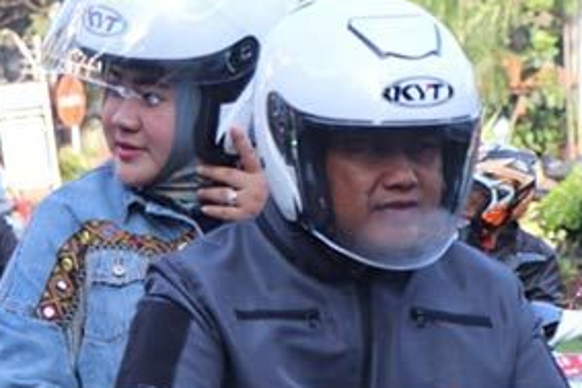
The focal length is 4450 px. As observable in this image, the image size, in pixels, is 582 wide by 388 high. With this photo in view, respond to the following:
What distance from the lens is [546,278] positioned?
16.7 meters

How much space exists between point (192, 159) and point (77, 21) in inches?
12.6

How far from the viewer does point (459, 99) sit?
6408 mm

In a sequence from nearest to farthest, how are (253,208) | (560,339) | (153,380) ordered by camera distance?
(153,380)
(253,208)
(560,339)

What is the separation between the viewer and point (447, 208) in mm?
6597

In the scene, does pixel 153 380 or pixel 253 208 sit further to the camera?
pixel 253 208

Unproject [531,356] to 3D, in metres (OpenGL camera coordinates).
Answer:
(0.37, -0.25, -6.89)

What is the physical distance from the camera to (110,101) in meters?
7.92

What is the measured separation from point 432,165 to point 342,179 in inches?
5.3

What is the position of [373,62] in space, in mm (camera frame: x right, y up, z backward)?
(117, 187, -6324)

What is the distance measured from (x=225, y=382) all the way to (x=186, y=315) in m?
0.12

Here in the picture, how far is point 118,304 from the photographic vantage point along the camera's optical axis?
777cm

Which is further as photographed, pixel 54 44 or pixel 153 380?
pixel 54 44

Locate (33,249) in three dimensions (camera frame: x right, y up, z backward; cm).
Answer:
(-45, -10, -779)

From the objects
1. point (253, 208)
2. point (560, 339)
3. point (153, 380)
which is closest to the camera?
point (153, 380)

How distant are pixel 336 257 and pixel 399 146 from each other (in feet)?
0.87

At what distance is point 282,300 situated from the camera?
21.7ft

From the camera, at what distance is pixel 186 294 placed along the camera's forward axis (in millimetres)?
6628

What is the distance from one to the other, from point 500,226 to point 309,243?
10.7 meters

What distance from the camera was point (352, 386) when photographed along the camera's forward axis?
6.61 meters

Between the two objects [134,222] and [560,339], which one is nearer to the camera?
[134,222]

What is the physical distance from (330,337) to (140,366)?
290mm

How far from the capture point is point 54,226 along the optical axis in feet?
25.7
